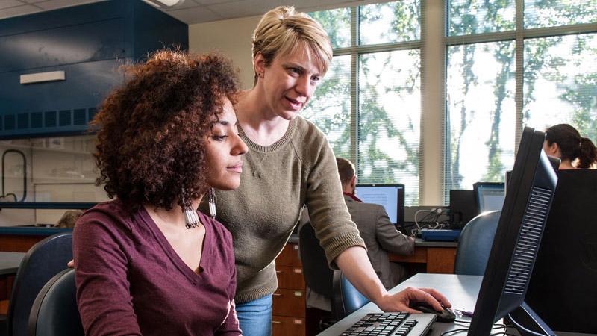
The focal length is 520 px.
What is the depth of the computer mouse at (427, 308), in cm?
111.3
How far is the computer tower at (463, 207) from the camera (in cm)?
372.7
